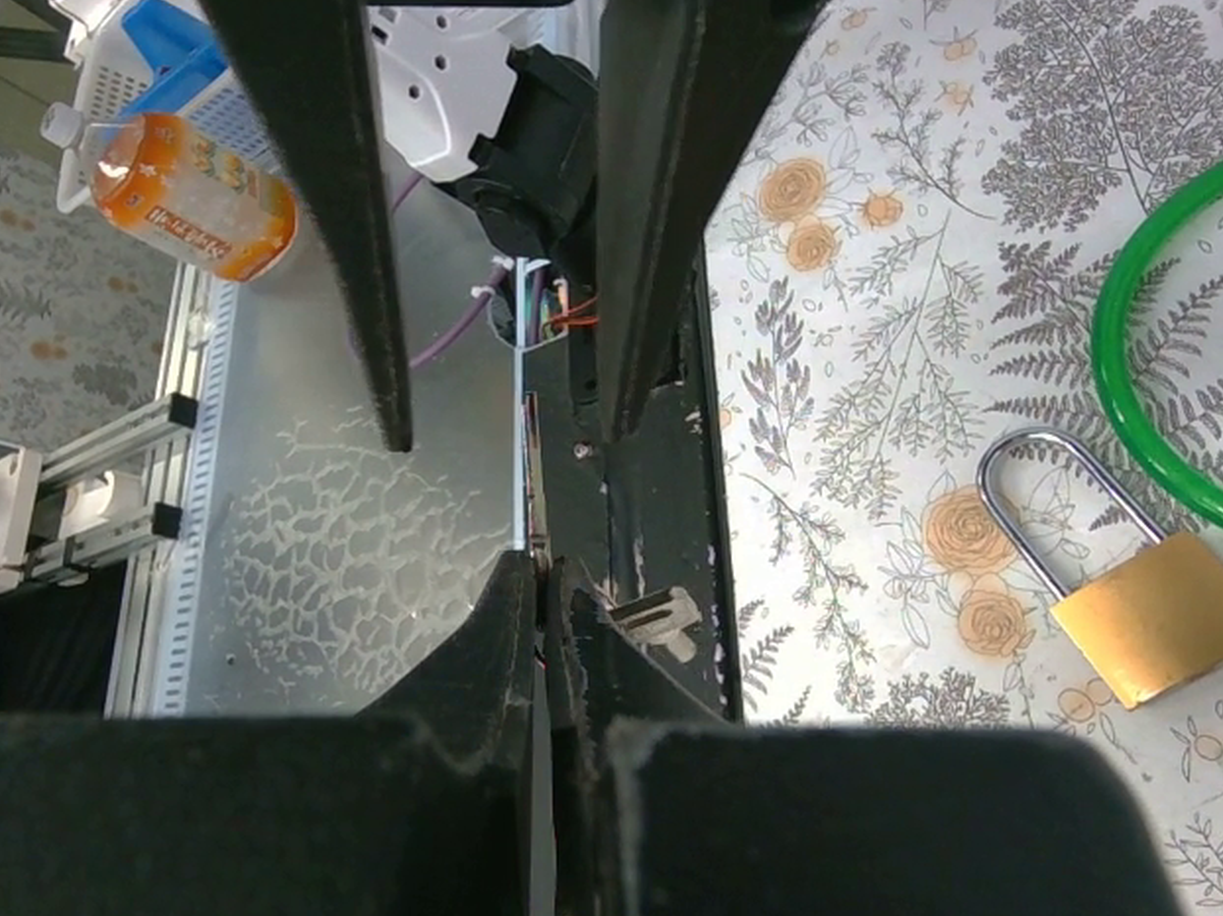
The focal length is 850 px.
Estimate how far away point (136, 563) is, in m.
0.777
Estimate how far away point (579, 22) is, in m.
0.623
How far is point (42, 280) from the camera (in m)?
2.013
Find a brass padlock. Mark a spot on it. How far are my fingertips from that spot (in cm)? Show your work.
Where the fingertips would meet: at (546, 568), depth ≈ 14.9 cm
Brass padlock: at (1164, 620), depth ≈ 30.7 cm
Ahead = object depth - fingertip depth = 30.7 - 14.9 = 15.8 cm
Right of the fingertips ≈ 22.5 cm
Down from the fingertips ≈ 3.9 cm
Total distance = √(ahead² + right² + down²) = √(15.8² + 22.5² + 3.9²) = 27.8 cm
